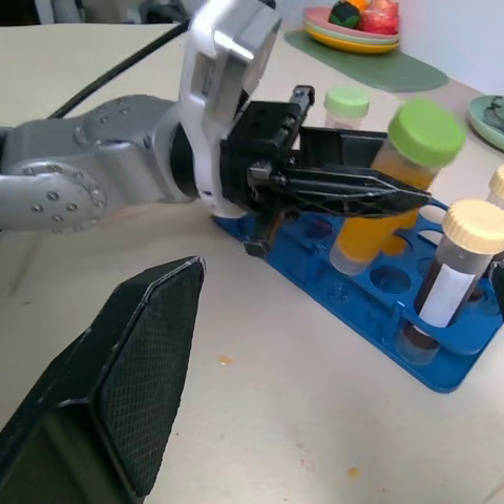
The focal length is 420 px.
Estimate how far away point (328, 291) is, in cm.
29.9
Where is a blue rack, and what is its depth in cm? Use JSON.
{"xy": [372, 301], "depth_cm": 27.6}
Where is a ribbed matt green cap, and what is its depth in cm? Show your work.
Position in the image: (425, 133)
Edges: (396, 115), (457, 154)
Size in pixels = √((457 − 396)² + (154 − 115)²) = 72 px
True size ≈ 3.6 cm
Depth = focal length × true size ÷ size in pixels = 420 × 3.6 ÷ 72 = 21.0 cm
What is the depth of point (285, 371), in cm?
26.1
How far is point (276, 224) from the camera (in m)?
0.225
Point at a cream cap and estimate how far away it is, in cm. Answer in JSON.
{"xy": [475, 225], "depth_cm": 20.3}
